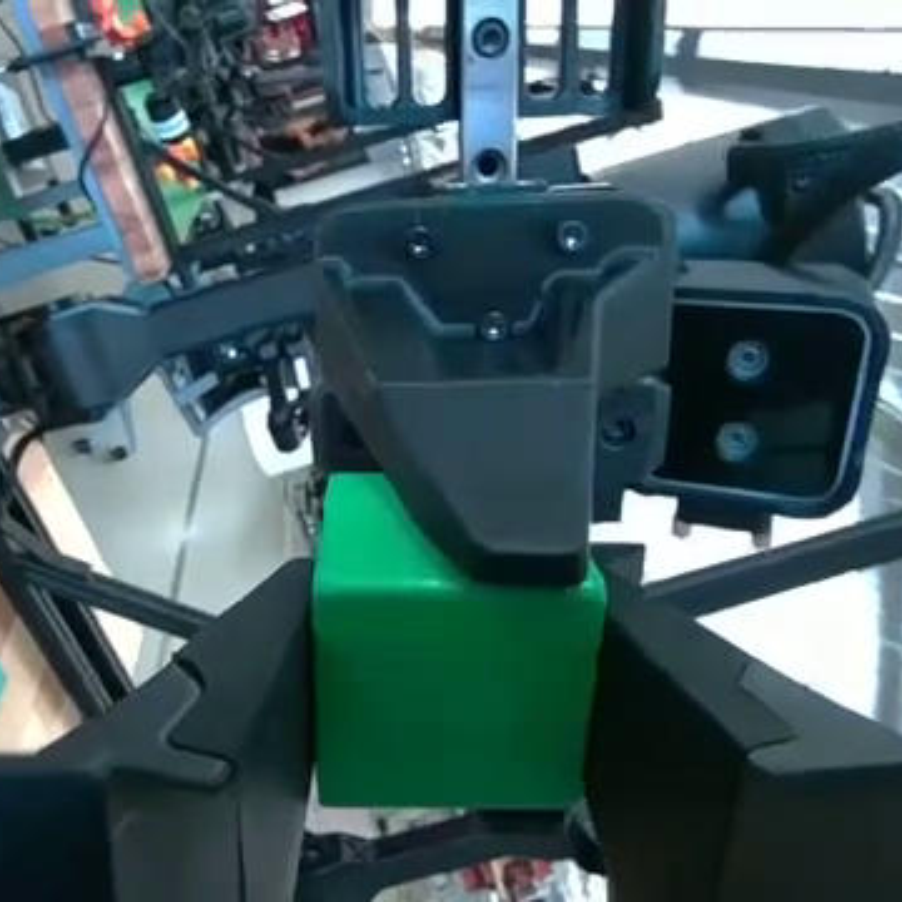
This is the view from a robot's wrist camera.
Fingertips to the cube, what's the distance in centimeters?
2.2 cm
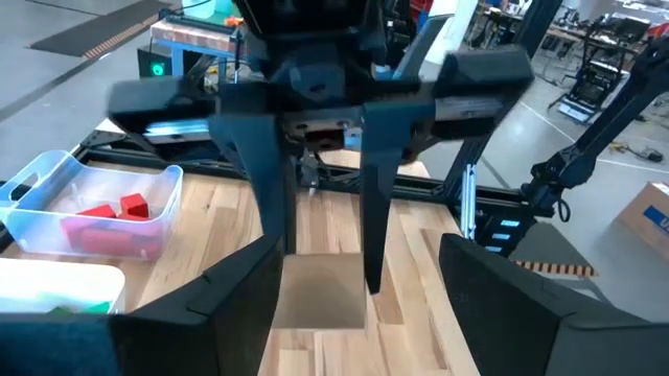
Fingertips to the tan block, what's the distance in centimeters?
2.5 cm
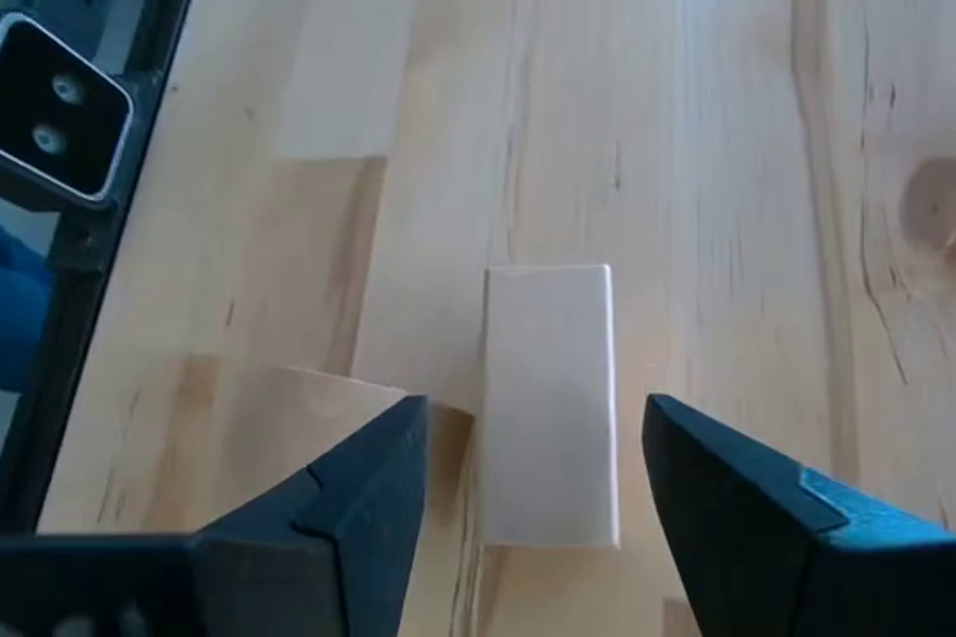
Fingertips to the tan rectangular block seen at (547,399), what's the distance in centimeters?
1.5 cm
